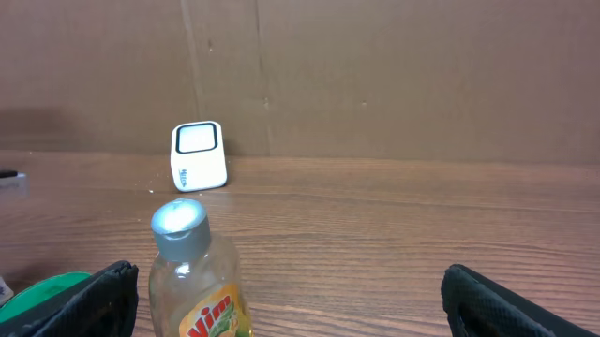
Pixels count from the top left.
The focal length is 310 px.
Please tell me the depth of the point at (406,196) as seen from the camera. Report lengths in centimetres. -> About 48.3 cm.
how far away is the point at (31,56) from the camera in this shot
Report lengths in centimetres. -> 65.9 cm.
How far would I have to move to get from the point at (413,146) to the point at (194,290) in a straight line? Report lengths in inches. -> Estimated: 20.5 in.
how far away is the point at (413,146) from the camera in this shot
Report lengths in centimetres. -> Somewhere near 59.5 cm.
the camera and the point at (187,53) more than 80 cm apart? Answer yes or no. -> No.
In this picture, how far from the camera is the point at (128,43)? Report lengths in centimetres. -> 60.7 cm or so.
